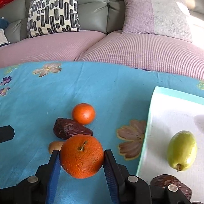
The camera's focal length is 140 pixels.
The range from the camera to the point at (29, 188) is 5.7 centimetres.
Seen from the camera, the white tray @ (153, 121) lies at a depth of 20.4 centimetres.
From where the picture was taken, the dark date @ (69, 131) is about 17.5 centimetres away.
Of the small tan fruit @ (55, 145) and the orange tangerine @ (82, 156), nearest the camera position is the orange tangerine.
The point at (9, 34) appears at a camera distance of 97.6 centimetres.
